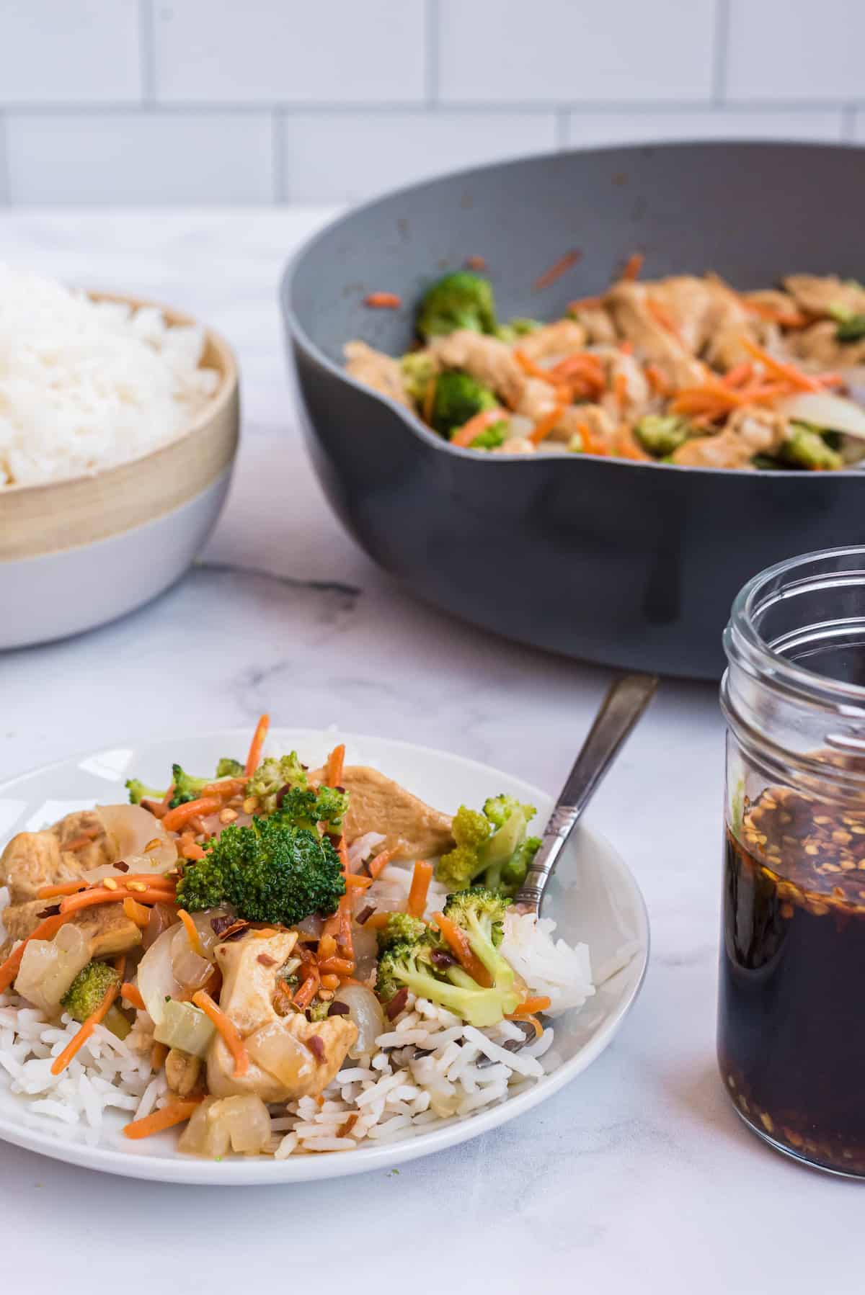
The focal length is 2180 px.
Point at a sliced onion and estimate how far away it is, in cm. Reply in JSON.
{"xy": [158, 977], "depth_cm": 58.7}
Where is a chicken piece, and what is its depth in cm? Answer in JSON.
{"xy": [271, 1027], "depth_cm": 56.1}
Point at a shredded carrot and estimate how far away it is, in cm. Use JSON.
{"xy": [113, 897], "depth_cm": 60.4}
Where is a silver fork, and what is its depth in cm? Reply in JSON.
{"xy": [577, 795], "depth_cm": 68.0}
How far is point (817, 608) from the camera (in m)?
0.589
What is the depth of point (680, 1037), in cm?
62.9
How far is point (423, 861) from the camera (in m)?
0.655
